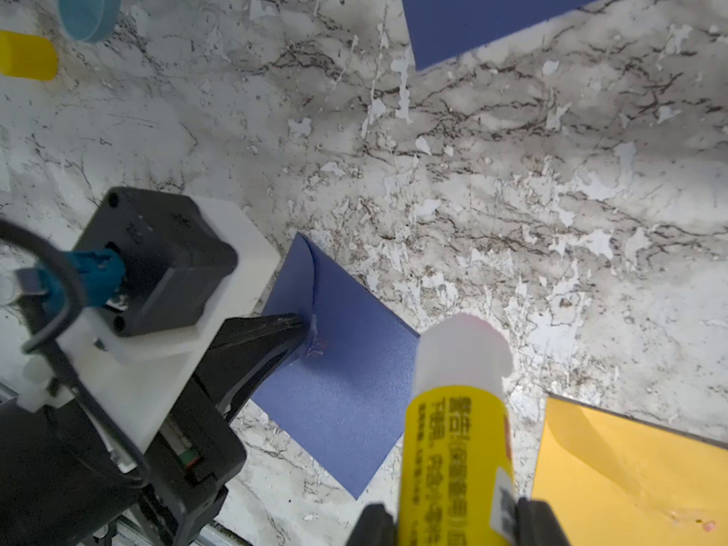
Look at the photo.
How far are the glue stick @ x=451, y=468 and the envelope @ x=348, y=386 from each other (mm)? No need to be exact. Digits only.
193
How far are point x=322, y=186 and point x=303, y=85 from each other (mm)? No need to be exact. Digits only.
49
How far are point x=351, y=270 and point x=197, y=270 from each other (mm)? No need to be exact. Digits only.
118
How far are point x=326, y=180 and point x=321, y=378 from each other (mm)? No need to be exact. Digits only.
108
Which is at less depth: the envelope @ x=348, y=386 or the glue stick @ x=451, y=468?
glue stick
which is deeper point x=469, y=516 or point x=326, y=180
point x=326, y=180
